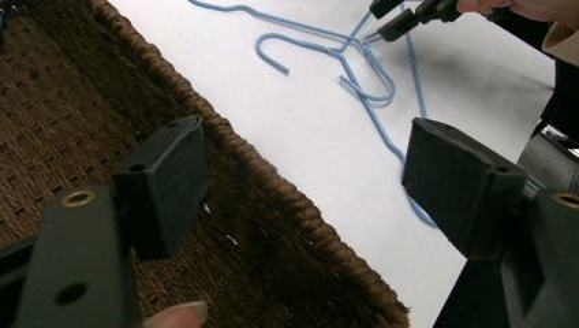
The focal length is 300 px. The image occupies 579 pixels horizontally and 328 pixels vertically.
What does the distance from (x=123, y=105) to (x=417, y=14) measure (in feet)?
0.97

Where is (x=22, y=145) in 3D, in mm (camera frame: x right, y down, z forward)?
(-188, -13, 208)

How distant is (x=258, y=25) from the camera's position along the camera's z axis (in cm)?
34.0

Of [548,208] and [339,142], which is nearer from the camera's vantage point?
[548,208]

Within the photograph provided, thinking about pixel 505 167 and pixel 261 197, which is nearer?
pixel 505 167

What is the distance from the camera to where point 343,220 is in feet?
0.79

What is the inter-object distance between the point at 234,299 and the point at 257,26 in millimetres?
287

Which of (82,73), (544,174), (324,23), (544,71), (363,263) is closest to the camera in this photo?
(363,263)

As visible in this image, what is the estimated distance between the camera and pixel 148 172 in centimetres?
7.2

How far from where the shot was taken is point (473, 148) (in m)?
0.08

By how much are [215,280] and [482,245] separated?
159mm

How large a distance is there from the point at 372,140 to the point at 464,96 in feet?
0.54

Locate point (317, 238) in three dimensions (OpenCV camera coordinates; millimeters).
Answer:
(10, 27, 105)

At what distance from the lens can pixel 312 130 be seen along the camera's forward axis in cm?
28.0

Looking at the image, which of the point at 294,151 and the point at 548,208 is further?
the point at 294,151

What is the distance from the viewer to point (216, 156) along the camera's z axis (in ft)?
0.43

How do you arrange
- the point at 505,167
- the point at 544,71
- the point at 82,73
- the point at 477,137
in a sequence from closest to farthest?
the point at 505,167, the point at 82,73, the point at 477,137, the point at 544,71

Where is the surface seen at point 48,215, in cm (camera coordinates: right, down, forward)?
(-5.4, 1.2, 6.6)

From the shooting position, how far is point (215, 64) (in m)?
0.29

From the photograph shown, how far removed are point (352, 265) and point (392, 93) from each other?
0.28 meters

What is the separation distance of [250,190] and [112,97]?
0.592 feet

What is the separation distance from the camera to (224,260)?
20.0cm

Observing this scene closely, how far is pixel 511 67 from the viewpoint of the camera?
42.1cm
